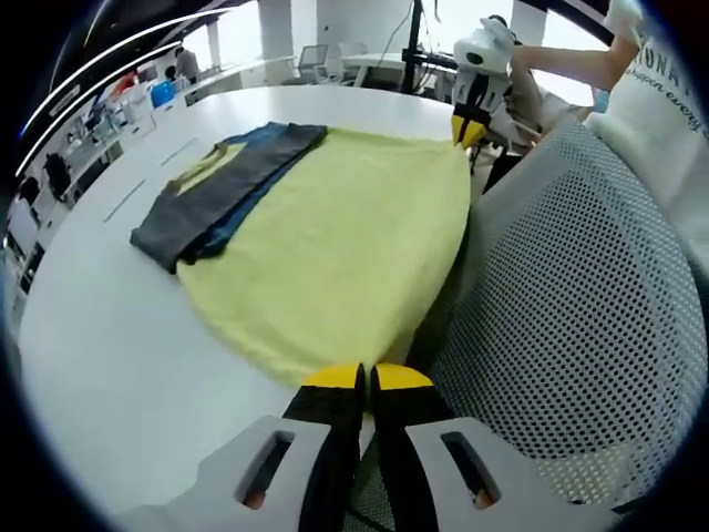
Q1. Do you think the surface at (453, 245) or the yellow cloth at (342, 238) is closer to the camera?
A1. The surface at (453, 245) is nearer the lens.

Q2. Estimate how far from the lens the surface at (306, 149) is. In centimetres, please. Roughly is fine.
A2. I'd estimate 31 centimetres.

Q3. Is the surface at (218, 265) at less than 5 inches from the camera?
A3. no

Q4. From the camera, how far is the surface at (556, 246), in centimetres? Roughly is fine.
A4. 11 centimetres.

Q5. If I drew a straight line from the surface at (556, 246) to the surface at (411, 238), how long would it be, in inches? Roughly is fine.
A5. I get 5 inches.

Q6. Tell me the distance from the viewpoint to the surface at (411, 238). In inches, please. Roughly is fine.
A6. It's roughly 8 inches from the lens.

